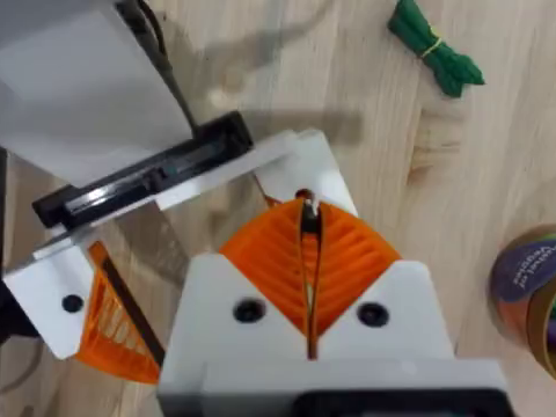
How far from the camera would you say pixel (275, 72) is in centimeters? Leave out the unit. 37.8
From this vantage point, how far off is pixel (363, 137) in centimeters? Leave out the unit. 39.6
What's the depth of pixel (82, 290) in this frame in centimeters? Leave out the unit. 21.5
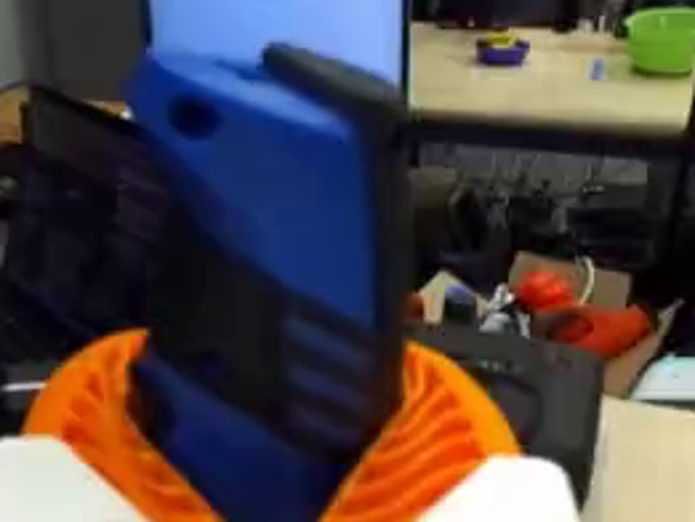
How far from the camera would you say pixel (387, 1) is in centimeters? Leave out the unit. 141.5
From this vantage point, how far off is pixel (102, 43) in centimeters? Leave out the unit. 306.6
What's the depth of pixel (99, 51) in this frame in centimeters? Leave out the unit. 307.7
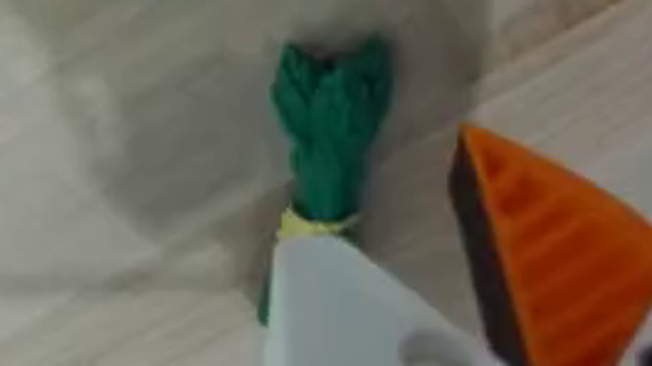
How far from the camera would you say pixel (90, 100) is in centimeters? Leave out the unit. 26.3
From this vantage point, how far off is pixel (512, 53) in centimeters? Leave out the unit. 28.1
What's the depth of pixel (43, 315) in this frame in centimeters? Leave out the unit. 28.7
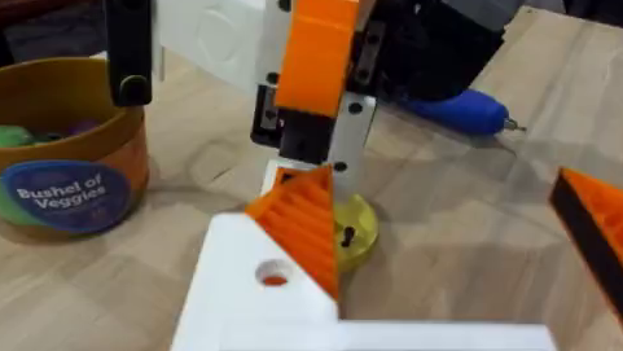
How far from the camera would you say pixel (495, 219) is in centimeters? Leave out the unit. 41.1
From this vantage point, how far off is pixel (214, 321) in centimeters? Leave out the unit. 12.2
What's the depth of pixel (415, 327) in this frame in centimeters? Leave out the unit. 10.5
